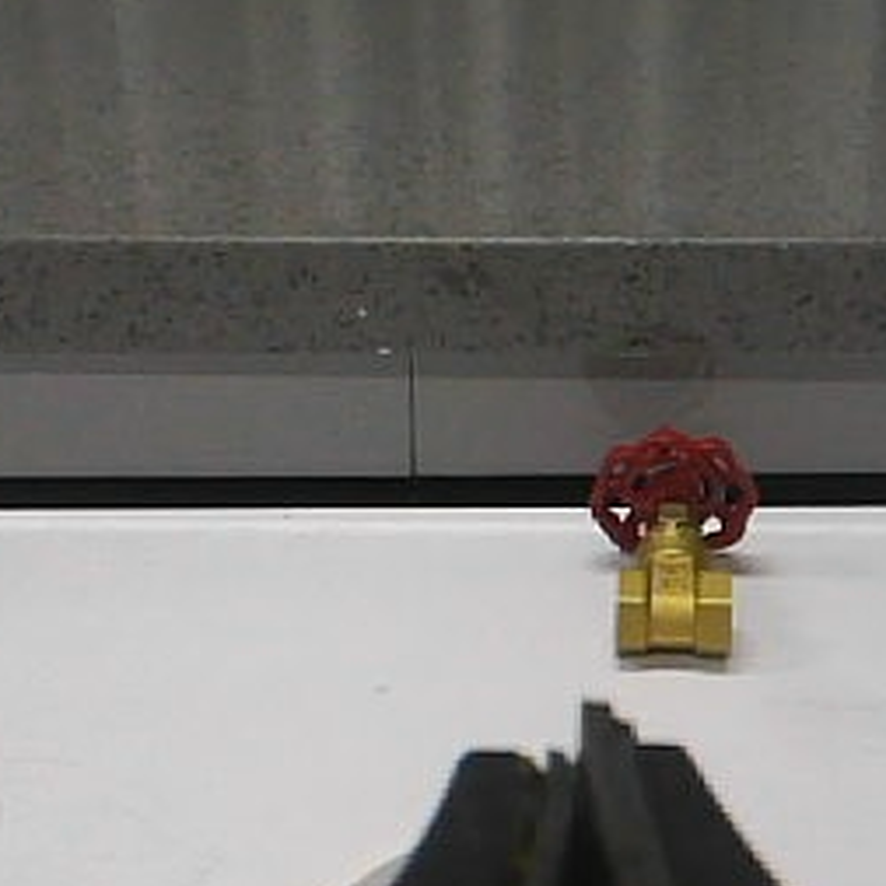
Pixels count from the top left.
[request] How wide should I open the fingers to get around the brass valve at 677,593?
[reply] Roughly 3 cm.
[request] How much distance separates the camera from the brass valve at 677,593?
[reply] 50 cm.
